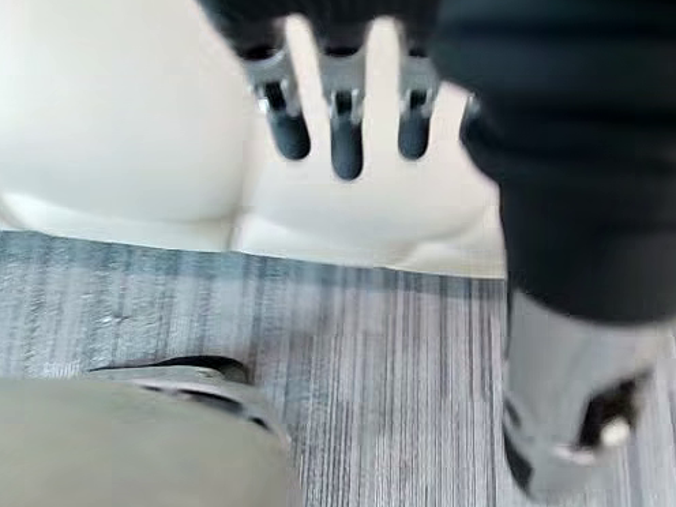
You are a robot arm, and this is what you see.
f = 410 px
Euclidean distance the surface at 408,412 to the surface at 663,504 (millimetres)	569
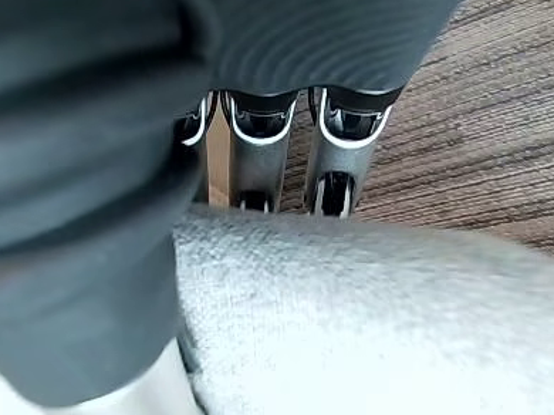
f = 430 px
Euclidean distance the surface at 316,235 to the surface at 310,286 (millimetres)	11
